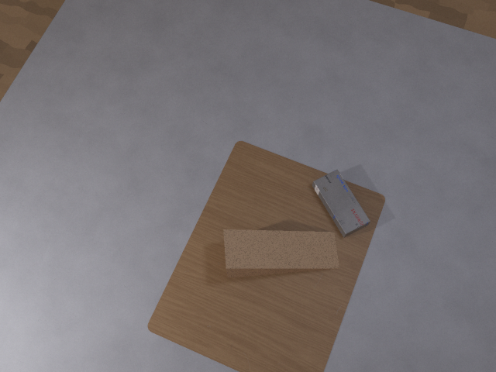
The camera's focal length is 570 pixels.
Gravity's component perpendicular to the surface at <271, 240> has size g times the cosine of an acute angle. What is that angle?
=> 19 degrees
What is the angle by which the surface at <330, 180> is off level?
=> 0 degrees
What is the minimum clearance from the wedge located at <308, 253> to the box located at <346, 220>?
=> 0.008 m
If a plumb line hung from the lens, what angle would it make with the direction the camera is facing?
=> 22 degrees
